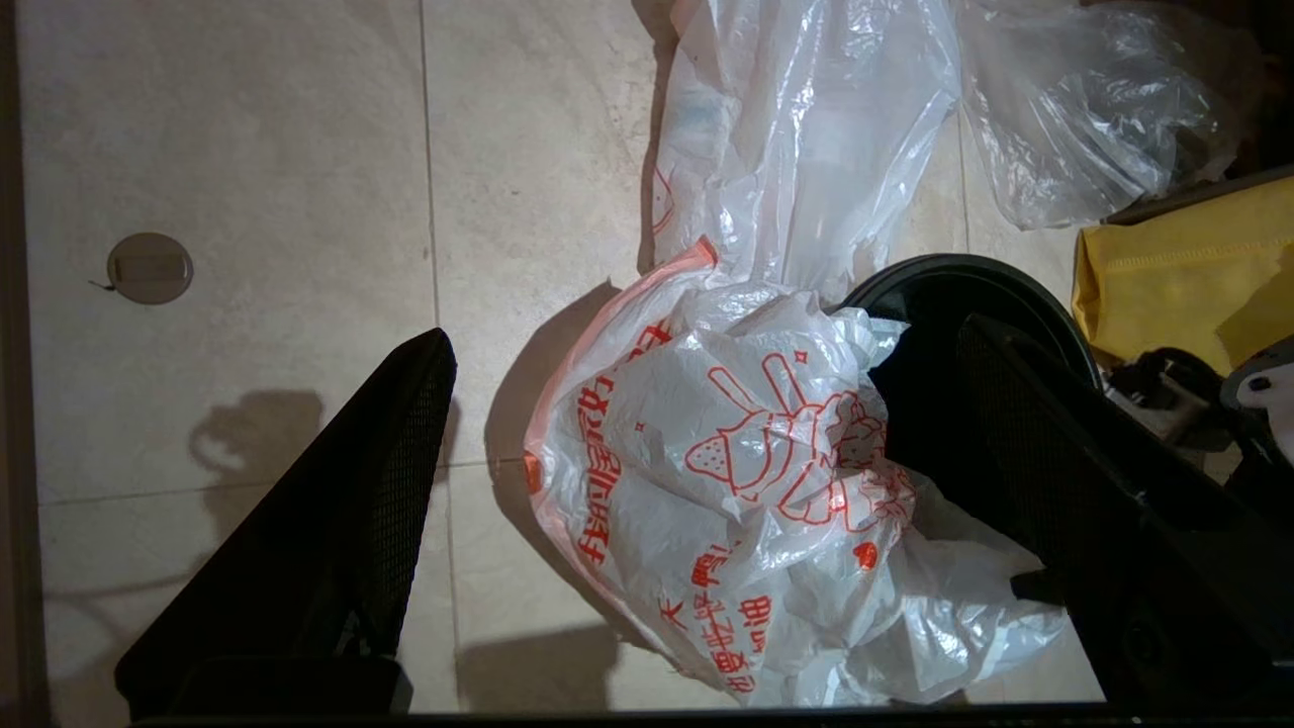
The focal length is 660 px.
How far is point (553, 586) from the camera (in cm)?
62.1
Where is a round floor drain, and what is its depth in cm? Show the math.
Pixel: (150, 264)
Edge pixels: (150, 233), (150, 303)
Size in pixels = 303 - 233 = 70 px
Actual size ~ 5.8 cm
Depth = focal length * actual size / size in pixels = 660 * 5.8 / 70 = 54.7 cm
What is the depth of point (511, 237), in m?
0.621
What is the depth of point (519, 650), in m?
0.609
